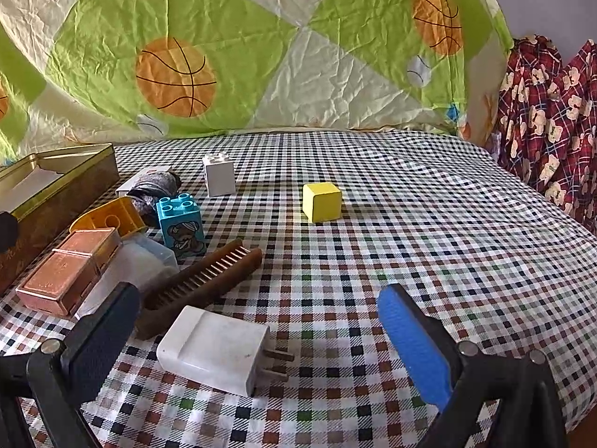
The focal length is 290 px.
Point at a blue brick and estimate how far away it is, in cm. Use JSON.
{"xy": [180, 224], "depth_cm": 20.7}
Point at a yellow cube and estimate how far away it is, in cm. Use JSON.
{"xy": [321, 202], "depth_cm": 25.0}
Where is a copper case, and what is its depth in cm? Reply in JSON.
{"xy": [68, 271], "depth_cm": 13.4}
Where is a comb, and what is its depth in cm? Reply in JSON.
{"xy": [202, 282], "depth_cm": 17.6}
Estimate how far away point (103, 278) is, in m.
0.155
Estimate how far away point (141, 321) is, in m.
0.144
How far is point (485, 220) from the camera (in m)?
0.236
